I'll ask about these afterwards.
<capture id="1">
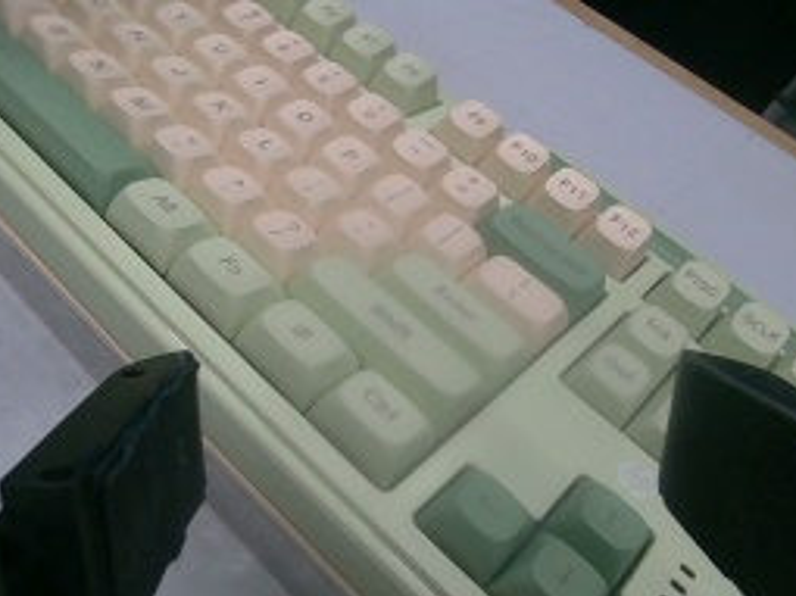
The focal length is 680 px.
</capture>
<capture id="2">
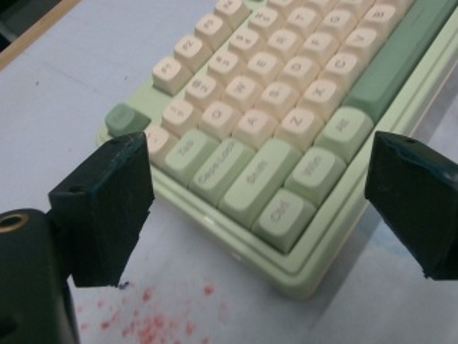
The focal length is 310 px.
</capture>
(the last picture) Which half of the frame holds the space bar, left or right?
right
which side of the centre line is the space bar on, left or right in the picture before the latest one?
left
